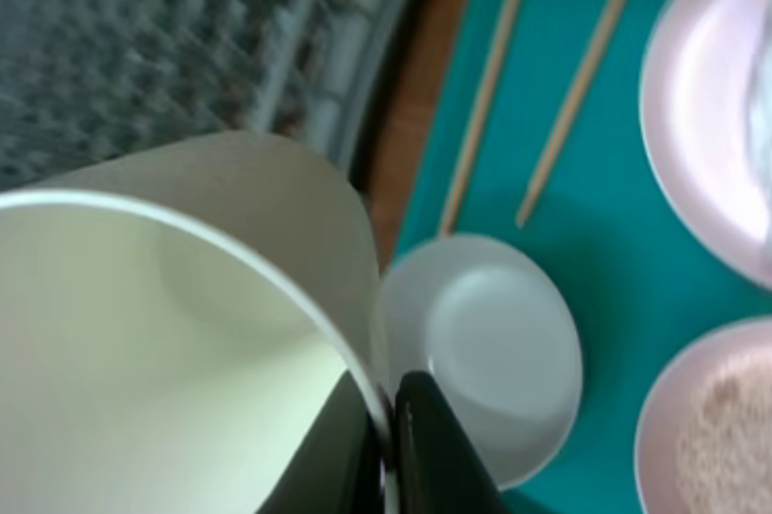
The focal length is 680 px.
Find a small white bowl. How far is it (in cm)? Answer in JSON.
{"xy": [477, 327], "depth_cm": 36.8}
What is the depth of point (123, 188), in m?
0.078
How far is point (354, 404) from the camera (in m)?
0.081
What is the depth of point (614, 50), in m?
0.359
